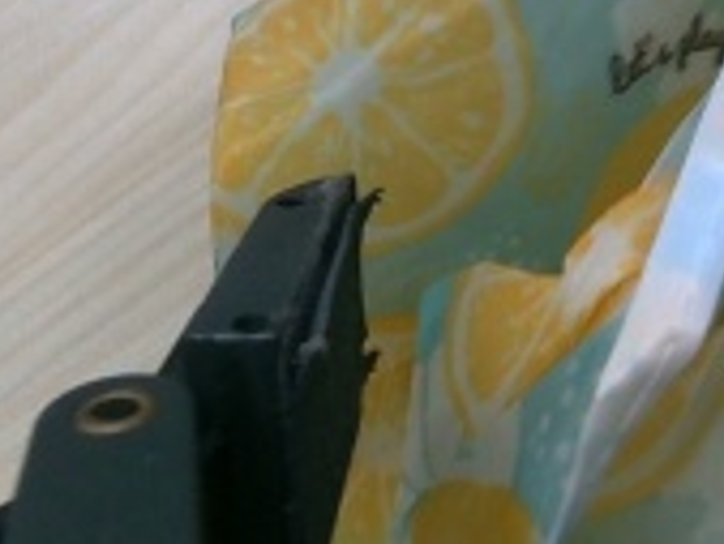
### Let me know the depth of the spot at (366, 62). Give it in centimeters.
Roughly 12.2 cm.

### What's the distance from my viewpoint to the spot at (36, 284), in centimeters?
Looks like 21.7 cm.

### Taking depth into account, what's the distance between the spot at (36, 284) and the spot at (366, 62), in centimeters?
Straight line: 12.3 cm.

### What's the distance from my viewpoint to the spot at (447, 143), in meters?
Roughly 0.124 m from the viewpoint.

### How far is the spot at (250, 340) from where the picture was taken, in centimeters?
Maybe 7.3 cm.

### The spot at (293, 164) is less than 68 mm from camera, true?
No.

